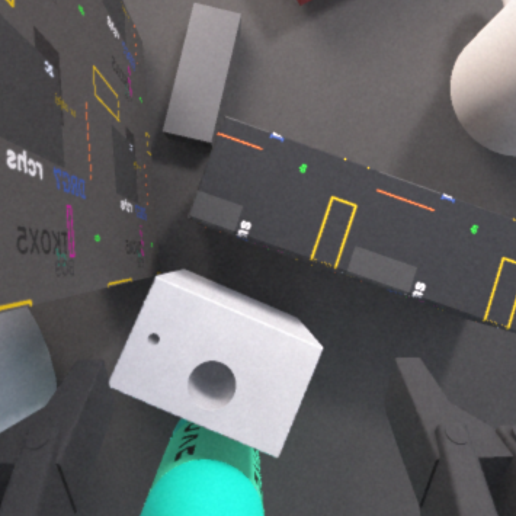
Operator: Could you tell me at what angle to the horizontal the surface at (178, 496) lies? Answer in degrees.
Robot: 64
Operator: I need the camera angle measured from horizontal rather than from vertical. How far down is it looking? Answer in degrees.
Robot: 88
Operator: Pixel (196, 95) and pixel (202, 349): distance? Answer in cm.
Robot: 12
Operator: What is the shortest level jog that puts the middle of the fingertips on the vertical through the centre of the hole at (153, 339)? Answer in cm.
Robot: 3
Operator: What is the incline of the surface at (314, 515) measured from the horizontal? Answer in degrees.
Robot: 0
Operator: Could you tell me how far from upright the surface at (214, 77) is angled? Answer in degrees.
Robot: 90
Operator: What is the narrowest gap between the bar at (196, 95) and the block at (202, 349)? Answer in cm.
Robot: 6
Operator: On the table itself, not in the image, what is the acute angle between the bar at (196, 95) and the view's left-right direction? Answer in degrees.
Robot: 78
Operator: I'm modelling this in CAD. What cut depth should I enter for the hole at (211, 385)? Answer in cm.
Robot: 3
